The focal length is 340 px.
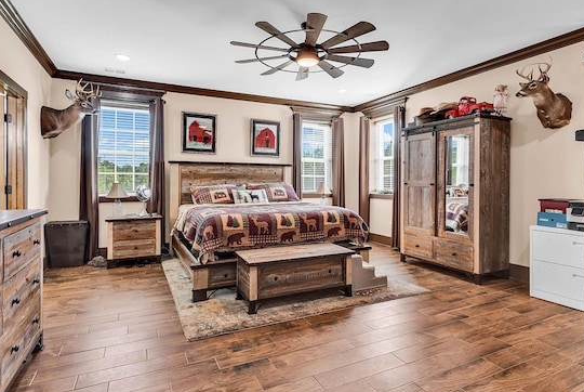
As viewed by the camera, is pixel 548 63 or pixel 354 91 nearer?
pixel 548 63

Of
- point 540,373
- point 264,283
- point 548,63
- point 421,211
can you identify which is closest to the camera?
point 540,373

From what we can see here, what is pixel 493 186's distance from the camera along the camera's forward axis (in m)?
3.93

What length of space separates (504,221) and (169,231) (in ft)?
15.0

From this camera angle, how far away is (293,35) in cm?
336

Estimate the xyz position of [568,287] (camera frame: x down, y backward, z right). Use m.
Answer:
(0.84, -3.19, 2.56)

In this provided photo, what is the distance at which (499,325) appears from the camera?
275 cm

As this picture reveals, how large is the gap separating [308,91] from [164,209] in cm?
300

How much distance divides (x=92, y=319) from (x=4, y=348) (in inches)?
45.0

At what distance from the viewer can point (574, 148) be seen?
3440 mm

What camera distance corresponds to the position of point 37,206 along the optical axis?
3.97 m

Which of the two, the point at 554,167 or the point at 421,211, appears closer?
the point at 554,167

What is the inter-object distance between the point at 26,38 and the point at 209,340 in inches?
136

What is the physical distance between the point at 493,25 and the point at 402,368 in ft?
10.4

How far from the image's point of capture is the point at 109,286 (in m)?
3.62

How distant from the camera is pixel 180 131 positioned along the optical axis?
5288 mm

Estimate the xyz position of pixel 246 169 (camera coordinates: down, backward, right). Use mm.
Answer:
(-451, -5626, -780)

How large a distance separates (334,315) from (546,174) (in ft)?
9.29

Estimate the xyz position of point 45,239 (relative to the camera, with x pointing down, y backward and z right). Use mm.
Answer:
(563, -4287, -3181)

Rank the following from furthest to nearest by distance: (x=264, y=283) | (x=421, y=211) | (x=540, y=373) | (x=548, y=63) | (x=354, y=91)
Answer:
(x=354, y=91) → (x=421, y=211) → (x=548, y=63) → (x=264, y=283) → (x=540, y=373)

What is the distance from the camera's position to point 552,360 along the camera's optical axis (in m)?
2.24

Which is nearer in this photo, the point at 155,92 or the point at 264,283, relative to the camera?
the point at 264,283

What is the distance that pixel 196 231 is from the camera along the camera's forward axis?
3.39 metres
